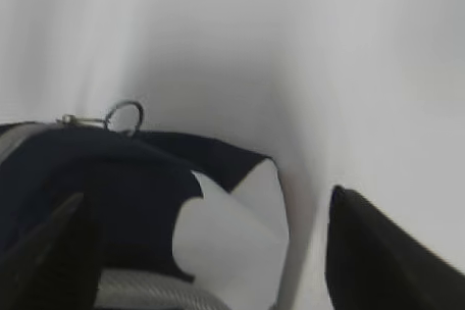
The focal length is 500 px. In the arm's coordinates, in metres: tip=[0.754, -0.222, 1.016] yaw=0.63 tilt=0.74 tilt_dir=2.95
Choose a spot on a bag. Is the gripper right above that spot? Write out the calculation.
Bag: pixel (54, 248)
Where the gripper would land: (398, 190)
Error right in the image ≈ -0.010 m
Error up in the image ≈ 0.000 m
Image right, in the arm's axes = (cos(yaw), sin(yaw)) = (cos(0.63), sin(0.63)) = (0.808, 0.589)
Image up, in the arm's axes = (-sin(yaw), cos(yaw)) = (-0.589, 0.808)
Move = error right * image right + error up * image up = -0.010 * (0.808, 0.589) + 0.000 * (-0.589, 0.808) = (-0.008, -0.006) m
New position = tip + move = (0.754, -0.222) + (-0.008, -0.006) = (0.746, -0.228) m
Distance to move = sqrt((-0.008)^2 + (-0.006)^2) = 0.010 m
Lined up (within 0.02 m)? 0.010 < 0.02, so yes
